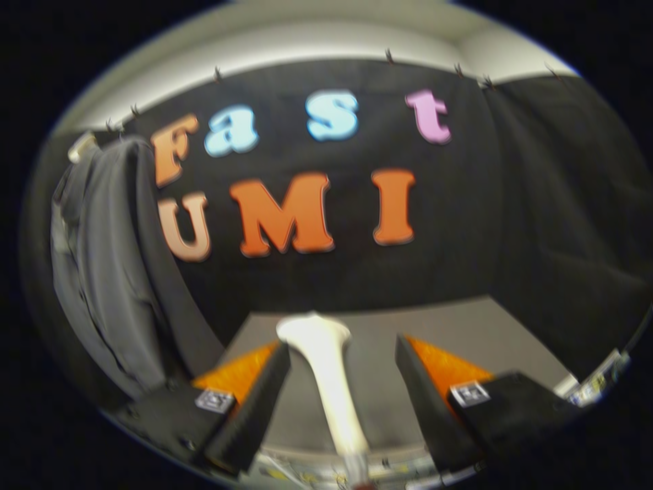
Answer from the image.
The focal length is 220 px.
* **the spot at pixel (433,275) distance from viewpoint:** 92.2 cm
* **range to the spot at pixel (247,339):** 37.2 cm
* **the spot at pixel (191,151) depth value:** 72.7 cm
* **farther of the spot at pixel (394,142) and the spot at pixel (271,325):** The spot at pixel (394,142)
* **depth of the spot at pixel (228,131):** 72.4 cm
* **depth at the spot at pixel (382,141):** 77.6 cm
